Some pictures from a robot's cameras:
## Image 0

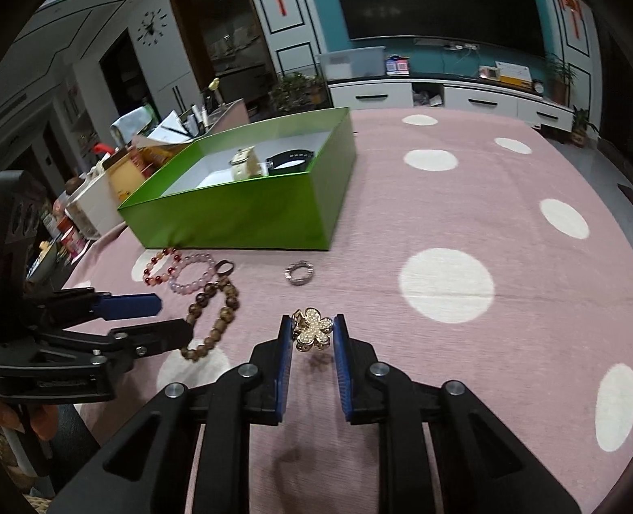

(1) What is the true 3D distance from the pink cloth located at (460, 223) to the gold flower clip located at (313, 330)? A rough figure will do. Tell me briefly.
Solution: Straight line: 17 cm.
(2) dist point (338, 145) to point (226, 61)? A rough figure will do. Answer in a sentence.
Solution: The distance is about 434 cm.
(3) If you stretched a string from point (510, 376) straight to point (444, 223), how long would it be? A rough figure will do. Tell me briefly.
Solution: Best guess: 14 cm.
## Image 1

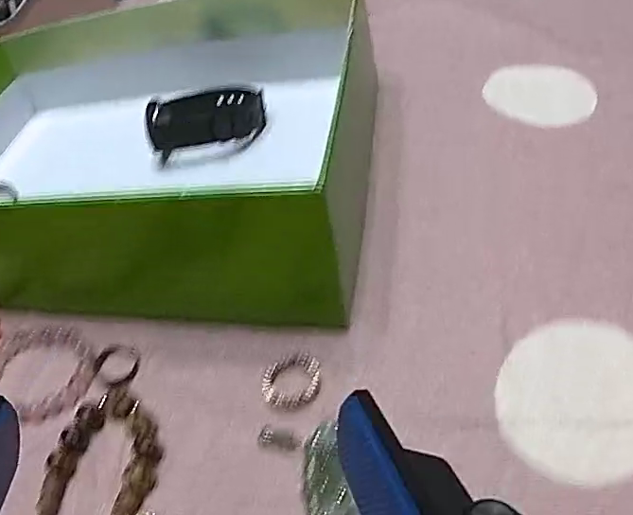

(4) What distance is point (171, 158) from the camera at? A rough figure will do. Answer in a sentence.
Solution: It's 34 cm away.
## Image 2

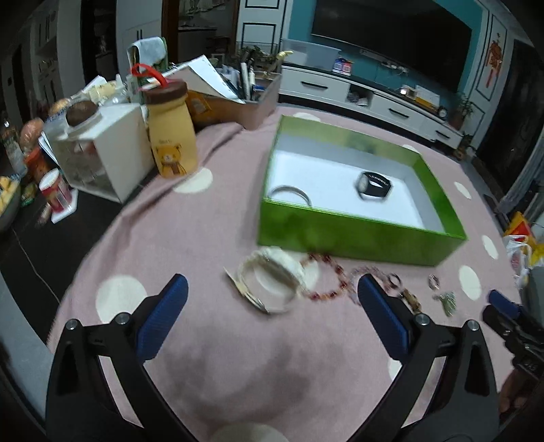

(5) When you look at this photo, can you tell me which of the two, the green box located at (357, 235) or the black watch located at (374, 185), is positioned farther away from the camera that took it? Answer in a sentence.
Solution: The black watch, it's more distant.
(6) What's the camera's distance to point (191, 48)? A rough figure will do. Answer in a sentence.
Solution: It's 221 cm away.
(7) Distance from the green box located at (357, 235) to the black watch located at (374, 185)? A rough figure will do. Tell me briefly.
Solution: Around 14 cm.
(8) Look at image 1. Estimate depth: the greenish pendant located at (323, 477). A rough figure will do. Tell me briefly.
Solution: Around 19 cm.
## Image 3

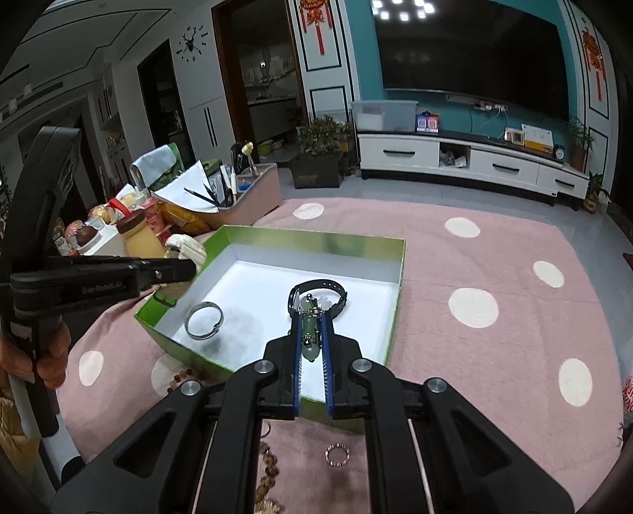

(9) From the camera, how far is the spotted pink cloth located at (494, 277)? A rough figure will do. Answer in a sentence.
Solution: It's roughly 29 cm from the lens.
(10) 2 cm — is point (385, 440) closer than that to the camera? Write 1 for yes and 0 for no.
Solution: 0
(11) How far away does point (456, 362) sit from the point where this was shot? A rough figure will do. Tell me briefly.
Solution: About 21 cm from the camera.
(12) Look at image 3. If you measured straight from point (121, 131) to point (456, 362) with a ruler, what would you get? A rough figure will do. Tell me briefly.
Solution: Around 429 cm.
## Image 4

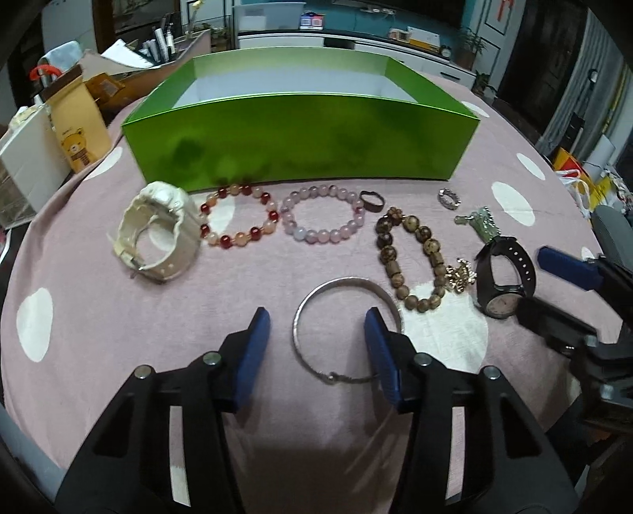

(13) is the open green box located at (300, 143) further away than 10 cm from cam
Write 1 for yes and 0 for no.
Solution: 1
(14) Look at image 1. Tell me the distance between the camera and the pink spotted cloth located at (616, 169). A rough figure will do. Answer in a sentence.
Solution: It's 28 cm away.
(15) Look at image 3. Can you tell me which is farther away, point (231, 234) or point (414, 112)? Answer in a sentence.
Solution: It's point (414, 112).
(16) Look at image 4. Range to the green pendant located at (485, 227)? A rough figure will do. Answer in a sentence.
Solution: I'd say 17 cm.
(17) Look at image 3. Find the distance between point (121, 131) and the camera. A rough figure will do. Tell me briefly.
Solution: About 245 cm from the camera.
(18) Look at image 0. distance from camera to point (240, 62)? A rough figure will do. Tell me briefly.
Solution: Somewhere near 308 cm.
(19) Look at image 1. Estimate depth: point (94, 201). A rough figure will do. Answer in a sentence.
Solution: It's roughly 20 cm from the lens.
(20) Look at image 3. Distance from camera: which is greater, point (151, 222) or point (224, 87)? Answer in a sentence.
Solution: Point (224, 87) is more distant.
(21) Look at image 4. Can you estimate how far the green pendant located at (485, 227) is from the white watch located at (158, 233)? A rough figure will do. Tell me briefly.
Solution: Looks like 26 cm.
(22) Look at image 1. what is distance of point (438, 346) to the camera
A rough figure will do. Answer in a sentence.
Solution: I'd estimate 23 cm.
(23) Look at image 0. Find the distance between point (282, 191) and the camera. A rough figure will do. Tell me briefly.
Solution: Close to 18 cm.
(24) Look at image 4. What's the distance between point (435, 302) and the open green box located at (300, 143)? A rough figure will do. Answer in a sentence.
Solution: I'd say 14 cm.
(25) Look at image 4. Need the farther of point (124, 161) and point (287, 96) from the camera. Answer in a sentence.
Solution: I think point (124, 161).
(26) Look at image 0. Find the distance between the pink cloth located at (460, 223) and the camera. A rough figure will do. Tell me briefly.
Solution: Roughly 20 cm from the viewpoint.
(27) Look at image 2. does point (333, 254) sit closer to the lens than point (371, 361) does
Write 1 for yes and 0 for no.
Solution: 0
